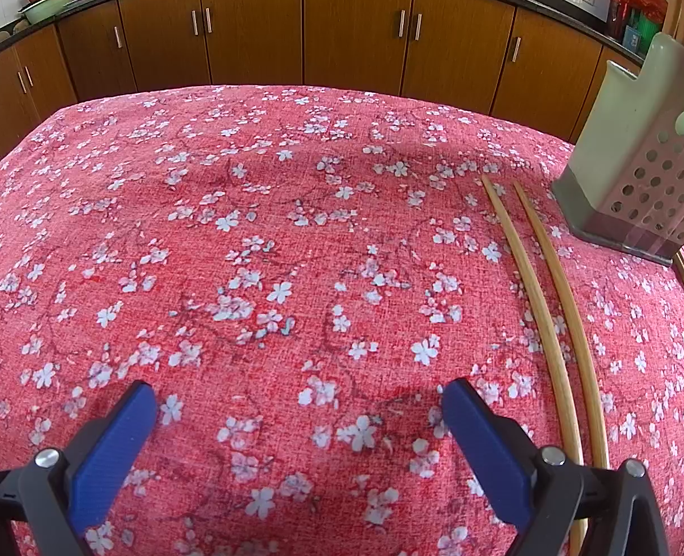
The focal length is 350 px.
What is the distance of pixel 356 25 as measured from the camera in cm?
98.7

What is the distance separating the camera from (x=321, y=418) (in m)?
0.11

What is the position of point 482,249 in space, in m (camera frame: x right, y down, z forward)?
(0.070, -0.014, 0.162)

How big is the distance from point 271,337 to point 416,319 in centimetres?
5.7

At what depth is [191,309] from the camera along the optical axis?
0.413 ft

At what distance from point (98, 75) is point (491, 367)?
5.837 feet

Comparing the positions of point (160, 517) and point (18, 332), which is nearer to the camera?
point (160, 517)

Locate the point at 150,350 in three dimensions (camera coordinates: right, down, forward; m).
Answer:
(-0.071, 0.027, 0.112)

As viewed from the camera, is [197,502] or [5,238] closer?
[197,502]

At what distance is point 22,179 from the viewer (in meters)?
0.17

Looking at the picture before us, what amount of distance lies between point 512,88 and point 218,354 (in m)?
1.44

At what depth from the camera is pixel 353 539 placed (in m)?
0.08

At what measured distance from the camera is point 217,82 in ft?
3.87

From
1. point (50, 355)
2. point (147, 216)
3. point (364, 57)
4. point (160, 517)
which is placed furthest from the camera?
point (364, 57)

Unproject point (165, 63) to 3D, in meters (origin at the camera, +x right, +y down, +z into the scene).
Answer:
(-0.693, -0.896, 1.087)

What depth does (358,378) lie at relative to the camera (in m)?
0.12

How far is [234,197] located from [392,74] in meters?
1.23

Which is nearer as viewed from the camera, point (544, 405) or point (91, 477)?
point (91, 477)

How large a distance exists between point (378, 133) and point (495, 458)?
20.3 cm

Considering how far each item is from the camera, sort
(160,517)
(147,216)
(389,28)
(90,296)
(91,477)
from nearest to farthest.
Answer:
(91,477)
(160,517)
(90,296)
(147,216)
(389,28)

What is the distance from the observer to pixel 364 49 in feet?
3.48

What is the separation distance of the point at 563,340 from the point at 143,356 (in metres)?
0.18

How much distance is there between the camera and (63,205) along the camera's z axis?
156 mm
